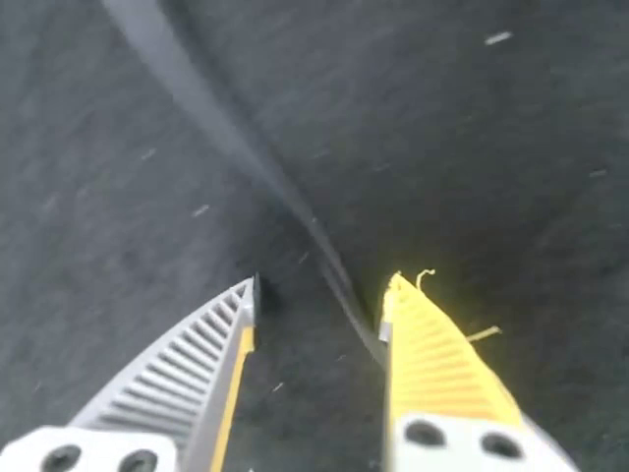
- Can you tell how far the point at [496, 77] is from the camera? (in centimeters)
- 11.6 cm
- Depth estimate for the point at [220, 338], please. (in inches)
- 4.0 in
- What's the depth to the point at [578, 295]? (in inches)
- 5.2 in
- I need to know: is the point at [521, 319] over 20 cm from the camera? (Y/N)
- N
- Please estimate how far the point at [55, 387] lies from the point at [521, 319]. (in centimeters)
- 13.6 cm
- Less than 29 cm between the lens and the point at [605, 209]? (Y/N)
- Y
